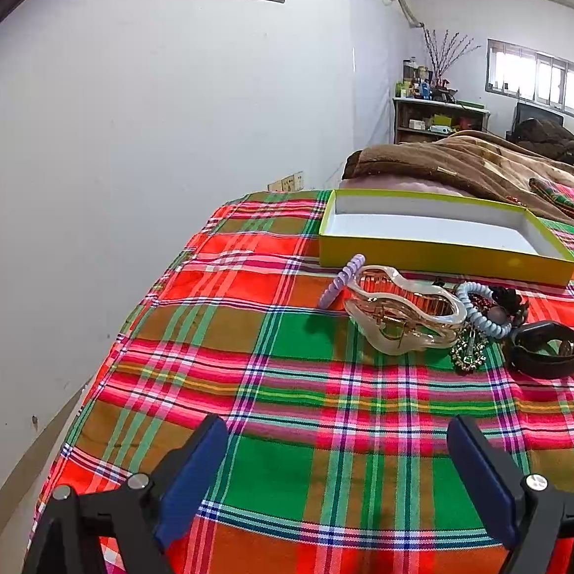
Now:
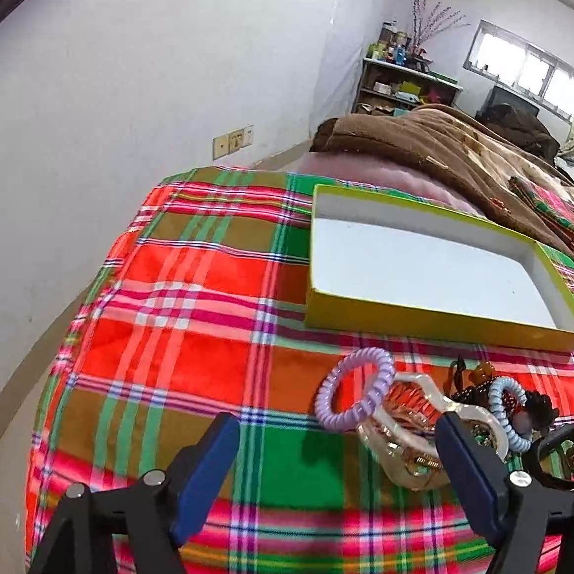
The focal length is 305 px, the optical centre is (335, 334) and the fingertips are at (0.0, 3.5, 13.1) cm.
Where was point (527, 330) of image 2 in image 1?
[504, 255]
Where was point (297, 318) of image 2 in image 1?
[316, 263]
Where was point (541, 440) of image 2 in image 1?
[516, 327]
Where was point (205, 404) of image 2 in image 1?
[246, 303]
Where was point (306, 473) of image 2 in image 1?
[306, 338]
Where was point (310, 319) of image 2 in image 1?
[323, 260]
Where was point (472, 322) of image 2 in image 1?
[454, 249]
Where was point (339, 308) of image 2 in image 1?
[340, 247]
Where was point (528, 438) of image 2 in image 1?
[504, 326]
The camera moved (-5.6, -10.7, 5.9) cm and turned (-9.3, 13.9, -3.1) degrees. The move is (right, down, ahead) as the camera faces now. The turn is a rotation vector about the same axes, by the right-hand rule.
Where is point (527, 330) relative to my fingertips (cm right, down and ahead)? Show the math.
Match in image 1: (504, 255)
Lens distortion: too large to triangulate
Estimated depth ≈ 21.0 cm
Right of the camera ≈ 15.4 cm
Down from the camera ≈ -0.4 cm
From the fingertips = (right, down, depth) - fingertips = (15.4, -0.4, 21.0) - (0.0, 3.5, 13.1) = (15.4, -3.9, 7.9) cm
Would closing now pinch that exact spot? no
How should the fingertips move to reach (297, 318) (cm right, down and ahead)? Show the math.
Match in image 1: (316, 263)
Lens distortion: small
Corrected for the turn = (316, 263) rotated by (9.3, -13.9, 3.1) degrees = (241, 200)
Parallax in y = 200 - 318 = -118 px
Pixels from centre = 200 - 334 = -134 px
Depth = (focal length × move down - pixels from centre × move ahead) / parallax = (305 × (-10.7) - (-134) × 5.9) / (-118) = (-3263.5 - (-790.6)) / (-118) = -2472.9 / (-118) = 21.0 cm
Right of the camera = (x - centre x) × depth / focal length = (297 - 335) × 21.0 / 305 = -2.6 cm
Down from the camera = (y - centre y) × depth / focal length = (318 - 334) × 21.0 / 305 = -1.1 cm
From the fingertips = (right, down, depth) - fingertips = (-2.6, -1.1, 21.0) - (0.0, 3.5, 13.1) = (-2.6, -4.6, 7.9) cm
Would closing now pinch that exact spot? no
